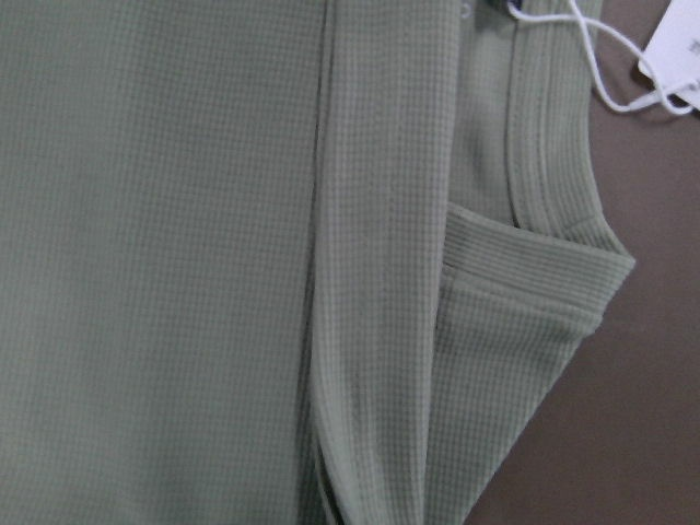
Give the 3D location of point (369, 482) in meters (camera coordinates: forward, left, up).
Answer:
(0.150, -0.005, -0.066)

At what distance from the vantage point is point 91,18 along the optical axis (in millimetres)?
151

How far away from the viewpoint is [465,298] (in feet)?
0.505

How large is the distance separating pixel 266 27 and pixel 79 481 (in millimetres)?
147

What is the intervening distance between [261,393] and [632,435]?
0.117m

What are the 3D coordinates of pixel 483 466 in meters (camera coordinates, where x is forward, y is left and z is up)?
(0.154, -0.040, -0.063)

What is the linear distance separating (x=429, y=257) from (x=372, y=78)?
0.186 feet

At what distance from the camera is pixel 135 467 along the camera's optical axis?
0.150 meters

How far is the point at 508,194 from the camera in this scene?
6.17 inches

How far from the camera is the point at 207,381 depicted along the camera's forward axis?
15.2cm

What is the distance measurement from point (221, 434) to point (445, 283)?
0.081m

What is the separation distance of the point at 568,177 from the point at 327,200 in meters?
0.075

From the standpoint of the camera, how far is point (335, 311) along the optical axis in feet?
0.497

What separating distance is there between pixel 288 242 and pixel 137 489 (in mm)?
86

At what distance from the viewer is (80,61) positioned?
151 mm

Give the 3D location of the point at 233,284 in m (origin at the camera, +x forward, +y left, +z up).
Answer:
(0.152, 0.035, -0.007)

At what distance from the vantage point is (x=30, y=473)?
14.9cm

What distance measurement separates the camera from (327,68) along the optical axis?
0.500 ft
